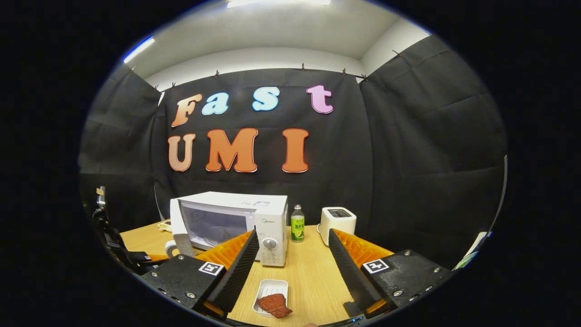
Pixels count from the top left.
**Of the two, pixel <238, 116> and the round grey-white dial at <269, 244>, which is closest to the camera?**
round grey-white dial at <269, 244>

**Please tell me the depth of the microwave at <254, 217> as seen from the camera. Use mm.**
407

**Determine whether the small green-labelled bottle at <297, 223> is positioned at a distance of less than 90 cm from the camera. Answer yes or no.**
yes

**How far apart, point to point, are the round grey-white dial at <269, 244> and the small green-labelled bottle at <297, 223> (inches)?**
9.8

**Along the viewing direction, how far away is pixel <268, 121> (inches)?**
35.0

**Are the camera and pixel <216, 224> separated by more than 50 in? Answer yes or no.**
no

